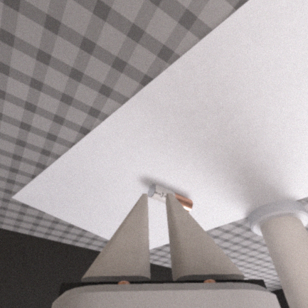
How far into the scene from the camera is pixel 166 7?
161 millimetres

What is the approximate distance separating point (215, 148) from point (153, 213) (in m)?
0.171

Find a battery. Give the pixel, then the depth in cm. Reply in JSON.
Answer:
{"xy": [160, 195], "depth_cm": 29.8}

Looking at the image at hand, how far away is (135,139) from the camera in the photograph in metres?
0.250

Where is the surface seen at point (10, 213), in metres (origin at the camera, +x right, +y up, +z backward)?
(-0.256, -0.107, -0.367)

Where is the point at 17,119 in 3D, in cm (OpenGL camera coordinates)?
(-15.0, 3.8, -22.8)

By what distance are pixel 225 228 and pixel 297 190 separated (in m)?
0.147

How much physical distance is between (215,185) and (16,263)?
0.594 m

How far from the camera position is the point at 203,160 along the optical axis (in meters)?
0.277

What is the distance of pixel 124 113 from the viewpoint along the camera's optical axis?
22.5 centimetres

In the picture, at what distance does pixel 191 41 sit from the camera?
178 mm

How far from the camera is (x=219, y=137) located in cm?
25.0

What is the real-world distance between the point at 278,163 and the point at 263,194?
2.69 inches

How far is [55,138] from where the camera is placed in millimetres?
249

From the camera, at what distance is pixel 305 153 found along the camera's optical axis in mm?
270
